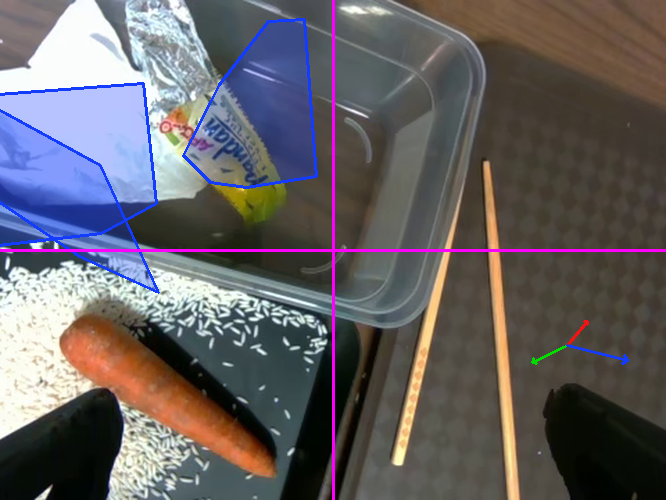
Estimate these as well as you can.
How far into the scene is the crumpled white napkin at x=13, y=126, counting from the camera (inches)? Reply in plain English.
It's 9.0 inches away.
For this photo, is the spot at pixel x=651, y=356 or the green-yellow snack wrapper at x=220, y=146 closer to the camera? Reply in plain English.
The green-yellow snack wrapper at x=220, y=146 sits closer.
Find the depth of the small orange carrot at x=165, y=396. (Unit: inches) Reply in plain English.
About 9.0 inches.
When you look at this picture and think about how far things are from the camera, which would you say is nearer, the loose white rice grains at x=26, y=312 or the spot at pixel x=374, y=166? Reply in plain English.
That's the loose white rice grains at x=26, y=312.
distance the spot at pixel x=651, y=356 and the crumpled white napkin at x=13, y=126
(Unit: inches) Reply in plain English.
Roughly 16.9 inches.
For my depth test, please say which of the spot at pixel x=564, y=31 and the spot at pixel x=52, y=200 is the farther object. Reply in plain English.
The spot at pixel x=564, y=31 is further away.
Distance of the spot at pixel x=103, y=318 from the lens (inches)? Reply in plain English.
9.1 inches from the camera.
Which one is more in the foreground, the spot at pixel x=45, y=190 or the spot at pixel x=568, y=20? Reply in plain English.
The spot at pixel x=45, y=190, by the look of it.
